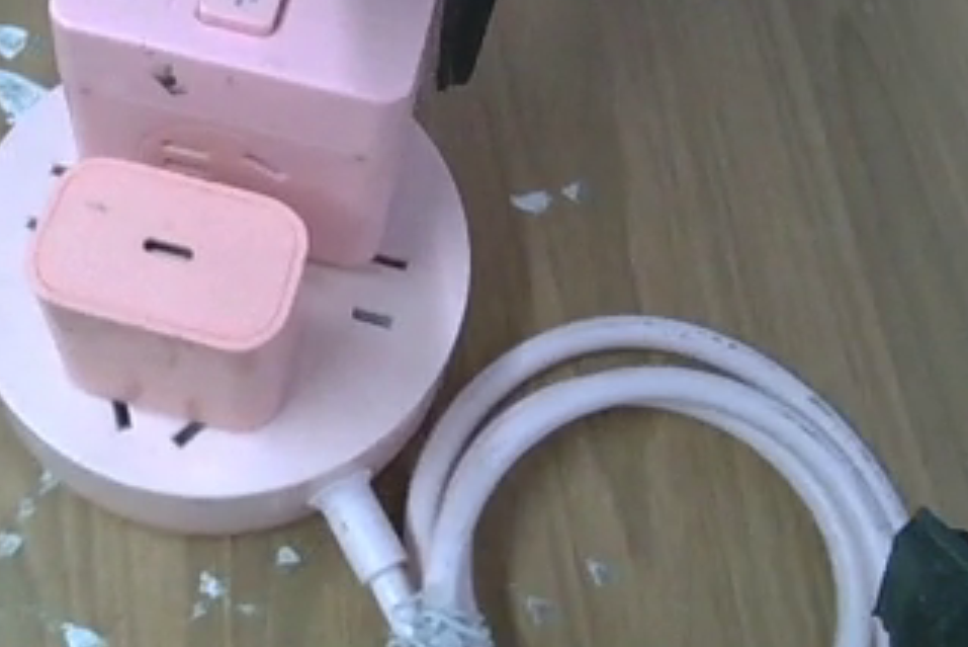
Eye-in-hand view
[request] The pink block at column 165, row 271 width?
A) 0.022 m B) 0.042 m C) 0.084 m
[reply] B
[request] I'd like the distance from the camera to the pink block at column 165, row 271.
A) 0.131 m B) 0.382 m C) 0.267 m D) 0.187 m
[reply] D
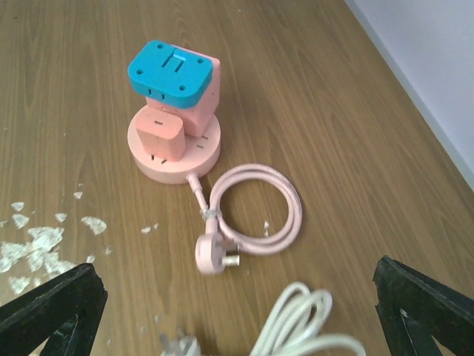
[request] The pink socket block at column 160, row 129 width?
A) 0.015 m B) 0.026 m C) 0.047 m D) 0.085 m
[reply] C
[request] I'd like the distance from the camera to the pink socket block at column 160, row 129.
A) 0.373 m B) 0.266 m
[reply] B
